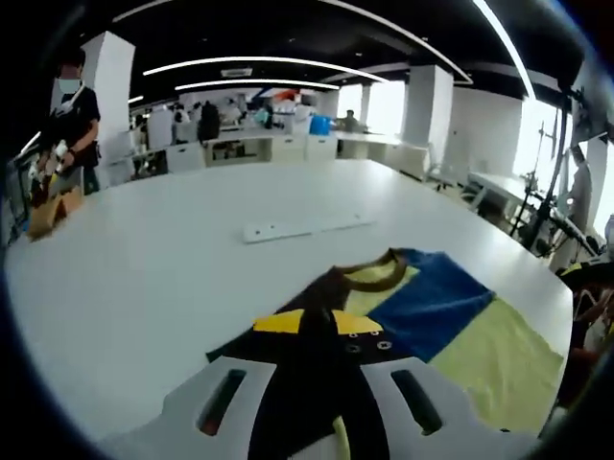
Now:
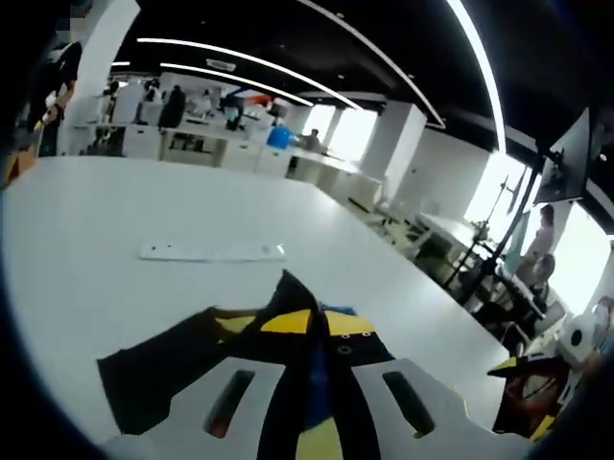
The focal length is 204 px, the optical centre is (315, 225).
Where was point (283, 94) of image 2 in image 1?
[307, 84]
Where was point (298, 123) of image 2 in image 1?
[331, 108]
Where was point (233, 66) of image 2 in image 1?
[250, 70]
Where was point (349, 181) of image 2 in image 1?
[397, 154]
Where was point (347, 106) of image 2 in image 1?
[373, 81]
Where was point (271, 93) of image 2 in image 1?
[295, 86]
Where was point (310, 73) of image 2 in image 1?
[326, 58]
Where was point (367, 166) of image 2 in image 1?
[409, 136]
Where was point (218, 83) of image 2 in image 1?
[239, 90]
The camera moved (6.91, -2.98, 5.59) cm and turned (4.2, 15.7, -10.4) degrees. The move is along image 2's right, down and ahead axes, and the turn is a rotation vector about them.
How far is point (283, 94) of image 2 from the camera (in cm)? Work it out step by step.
In image 1: (307, 84)
Lens distortion: too large to triangulate
Depth by eye ~ 560.4 cm
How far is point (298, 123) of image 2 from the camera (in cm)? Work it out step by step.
In image 1: (331, 108)
Lens distortion: too large to triangulate
Depth by eye ~ 610.3 cm
